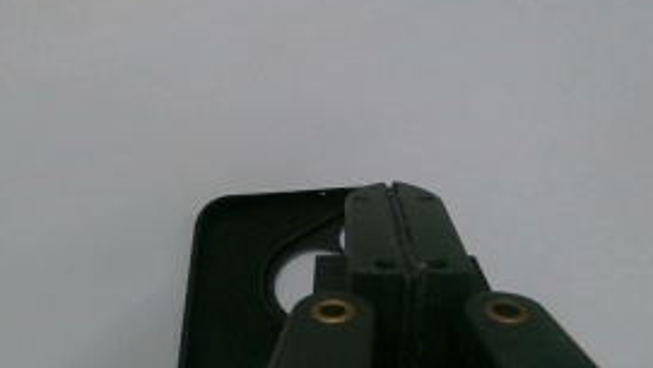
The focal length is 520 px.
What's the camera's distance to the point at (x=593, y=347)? Approximately 16.6 centimetres
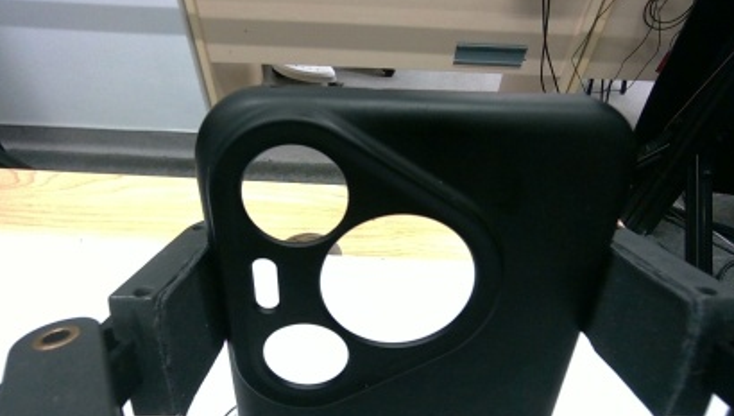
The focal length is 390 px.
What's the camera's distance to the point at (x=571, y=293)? Approximately 8.2 centimetres
